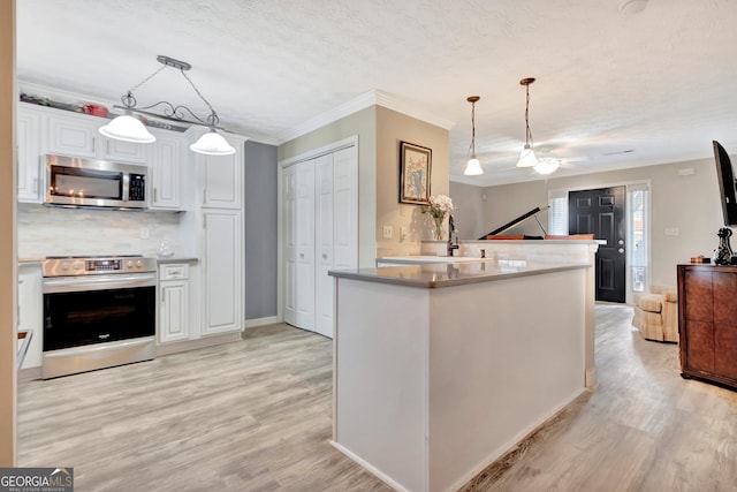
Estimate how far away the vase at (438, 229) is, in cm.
364.8
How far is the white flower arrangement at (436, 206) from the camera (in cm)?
357.2
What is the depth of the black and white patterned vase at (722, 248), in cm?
270.1
